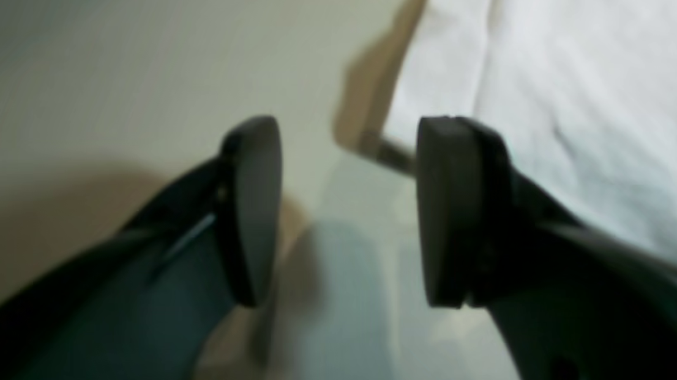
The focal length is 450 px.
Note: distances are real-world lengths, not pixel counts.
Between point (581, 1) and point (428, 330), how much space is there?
0.207 m

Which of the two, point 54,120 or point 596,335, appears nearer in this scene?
point 596,335

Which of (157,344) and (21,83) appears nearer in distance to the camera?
(157,344)

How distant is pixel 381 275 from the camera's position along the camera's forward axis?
138 mm

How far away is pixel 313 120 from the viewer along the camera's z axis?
167 millimetres

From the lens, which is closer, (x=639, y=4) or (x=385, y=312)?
(x=385, y=312)

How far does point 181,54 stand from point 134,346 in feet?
0.450

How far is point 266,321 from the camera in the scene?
127mm

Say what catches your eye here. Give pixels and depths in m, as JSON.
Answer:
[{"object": "T-shirt", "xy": [648, 32], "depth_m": 0.227}]

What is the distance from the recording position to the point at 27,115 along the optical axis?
0.153 m

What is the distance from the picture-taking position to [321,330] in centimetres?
12.7

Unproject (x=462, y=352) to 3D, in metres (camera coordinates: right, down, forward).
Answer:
(0.035, 0.046, 0.128)

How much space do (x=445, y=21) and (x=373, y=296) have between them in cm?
11.9

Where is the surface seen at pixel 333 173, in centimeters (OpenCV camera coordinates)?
(-0.1, -0.6, 15.5)

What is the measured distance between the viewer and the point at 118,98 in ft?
0.530

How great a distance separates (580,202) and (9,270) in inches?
6.87

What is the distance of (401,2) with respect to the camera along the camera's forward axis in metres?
0.213

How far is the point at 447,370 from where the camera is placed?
0.125 m
